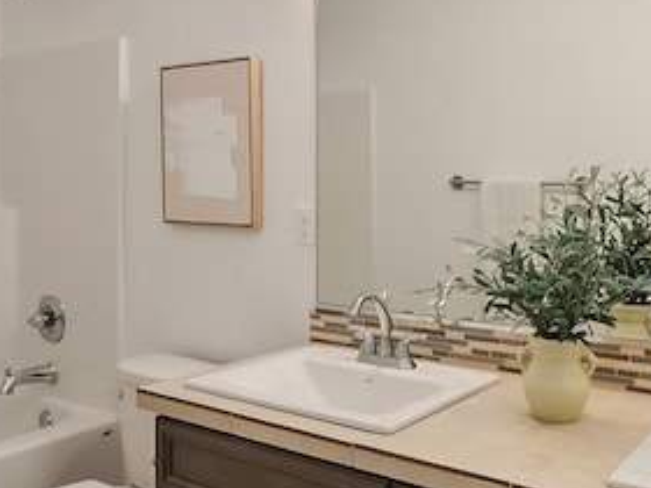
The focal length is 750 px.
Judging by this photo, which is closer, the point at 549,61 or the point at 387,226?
the point at 549,61

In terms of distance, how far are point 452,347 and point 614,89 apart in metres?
0.72

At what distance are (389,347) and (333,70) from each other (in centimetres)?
78

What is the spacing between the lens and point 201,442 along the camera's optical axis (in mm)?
1539

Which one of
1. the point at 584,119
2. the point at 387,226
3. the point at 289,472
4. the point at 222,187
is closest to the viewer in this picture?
the point at 289,472

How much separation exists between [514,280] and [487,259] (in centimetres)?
39

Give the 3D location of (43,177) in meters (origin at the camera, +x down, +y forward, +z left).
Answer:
(-0.24, 2.96, 1.04)

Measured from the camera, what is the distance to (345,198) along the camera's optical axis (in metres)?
2.06

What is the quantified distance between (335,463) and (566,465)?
1.30 feet

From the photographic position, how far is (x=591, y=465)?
1.11 m

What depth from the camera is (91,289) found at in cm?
276

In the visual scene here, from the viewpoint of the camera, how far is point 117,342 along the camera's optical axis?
2.67 m

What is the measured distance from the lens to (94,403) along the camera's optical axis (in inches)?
108

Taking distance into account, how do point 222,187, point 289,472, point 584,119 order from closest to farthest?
point 289,472
point 584,119
point 222,187

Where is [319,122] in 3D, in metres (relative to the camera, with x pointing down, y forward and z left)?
(-0.33, 2.11, 0.01)

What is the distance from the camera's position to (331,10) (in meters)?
2.09

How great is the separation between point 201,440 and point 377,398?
42 cm

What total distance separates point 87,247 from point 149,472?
891mm

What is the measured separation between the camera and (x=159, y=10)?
8.43 feet

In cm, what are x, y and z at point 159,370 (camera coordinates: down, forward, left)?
(38, 229, 49)

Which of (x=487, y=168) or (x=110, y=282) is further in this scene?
(x=110, y=282)

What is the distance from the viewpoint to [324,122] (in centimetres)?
210
